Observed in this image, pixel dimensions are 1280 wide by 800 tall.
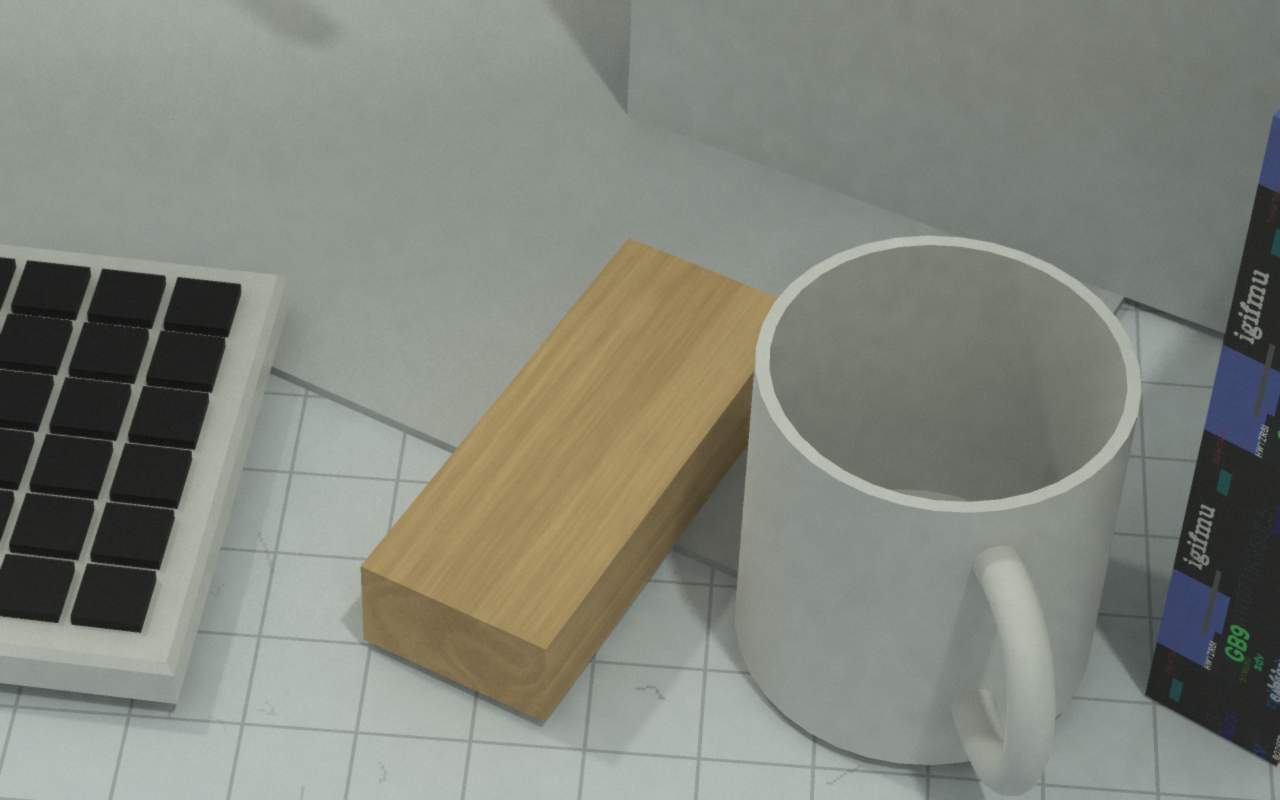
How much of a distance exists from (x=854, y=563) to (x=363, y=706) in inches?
4.95

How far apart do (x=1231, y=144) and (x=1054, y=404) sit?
0.301ft

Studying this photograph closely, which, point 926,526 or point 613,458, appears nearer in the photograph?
point 926,526

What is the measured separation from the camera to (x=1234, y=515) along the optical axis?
0.729m

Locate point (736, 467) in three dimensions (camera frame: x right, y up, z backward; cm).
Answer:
(2.3, -1.6, -82.6)

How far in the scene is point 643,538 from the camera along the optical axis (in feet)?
2.575

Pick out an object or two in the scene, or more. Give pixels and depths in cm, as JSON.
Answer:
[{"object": "block", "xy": [572, 483], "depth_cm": 78.6}]

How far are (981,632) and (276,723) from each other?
0.162 meters

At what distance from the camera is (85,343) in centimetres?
82.5

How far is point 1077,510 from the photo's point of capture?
2.353ft

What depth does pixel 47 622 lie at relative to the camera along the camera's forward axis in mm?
767

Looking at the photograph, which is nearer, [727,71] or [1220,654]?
[1220,654]

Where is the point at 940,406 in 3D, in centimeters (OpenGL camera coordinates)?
(7.0, -0.2, -79.6)

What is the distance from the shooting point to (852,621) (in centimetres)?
73.6

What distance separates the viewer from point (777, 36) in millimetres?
870

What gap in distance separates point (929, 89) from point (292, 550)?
0.654 feet

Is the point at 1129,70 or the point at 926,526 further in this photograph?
the point at 1129,70

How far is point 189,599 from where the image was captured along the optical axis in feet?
2.542
